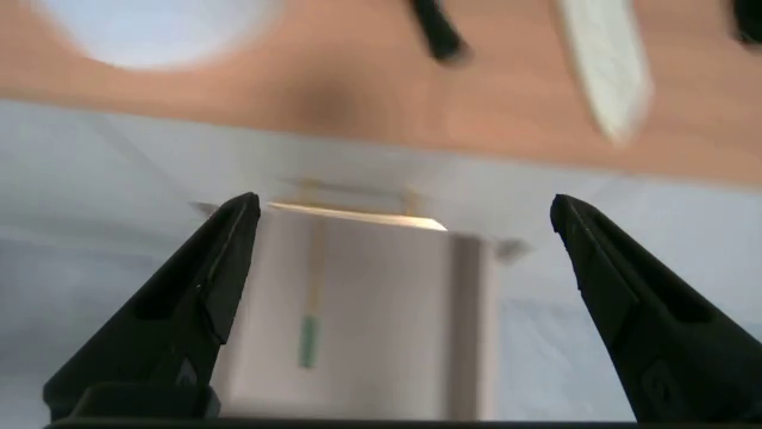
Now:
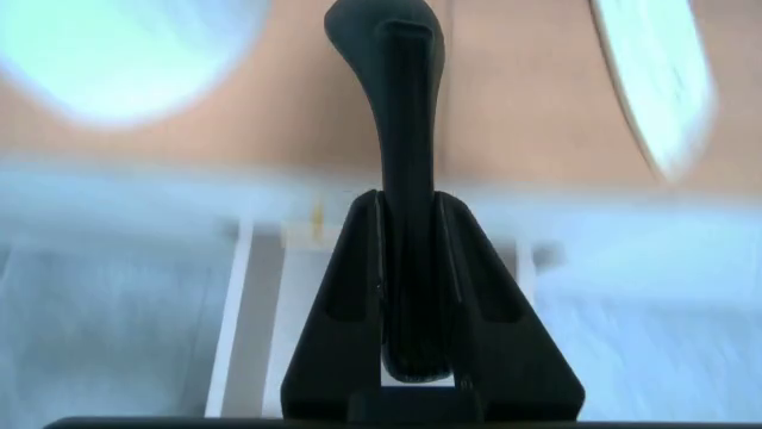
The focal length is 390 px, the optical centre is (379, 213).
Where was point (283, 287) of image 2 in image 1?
[253, 277]
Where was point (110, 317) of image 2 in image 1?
[54, 315]
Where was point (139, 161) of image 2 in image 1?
[143, 114]
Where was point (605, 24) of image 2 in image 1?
[565, 27]
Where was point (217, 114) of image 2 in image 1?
[222, 76]
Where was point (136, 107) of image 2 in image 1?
[144, 63]
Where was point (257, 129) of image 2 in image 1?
[260, 92]
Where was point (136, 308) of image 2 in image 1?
[85, 305]
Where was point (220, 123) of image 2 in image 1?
[225, 84]
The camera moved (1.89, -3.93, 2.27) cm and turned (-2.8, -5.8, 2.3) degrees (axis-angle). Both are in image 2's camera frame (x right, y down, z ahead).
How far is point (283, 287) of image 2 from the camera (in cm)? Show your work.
Match in image 1: (253, 277)
Lens distortion: small
With the camera's turn undone = (253, 277) rotated by (2.8, 5.8, -2.3) degrees = (298, 260)
Parallax in y = 260 - 287 = -27 px
Pixels from centre = 260 - 213 = 47 px
Depth = (focal length × move down - pixels from centre × move ahead) / parallax = (390 × (-3.93) - 47 × 2.27) / (-27) = (-1532.7 - 106.69) / (-27) = -1639.39 / (-27) = 60.7 cm
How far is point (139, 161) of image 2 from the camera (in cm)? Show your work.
Match in image 1: (143, 114)
Lens distortion: small
With the camera's turn undone = (143, 114) rotated by (2.8, 5.8, -2.3) degrees = (188, 108)
Parallax in y = 108 - 161 = -53 px
Pixels from centre = 108 - 213 = -105 px
Depth = (focal length × move down - pixels from centre × move ahead) / parallax = (390 × (-3.93) - (-105) × 2.27) / (-53) = (-1532.7 - (-238.35)) / (-53) = -1294.35 / (-53) = 24.4 cm
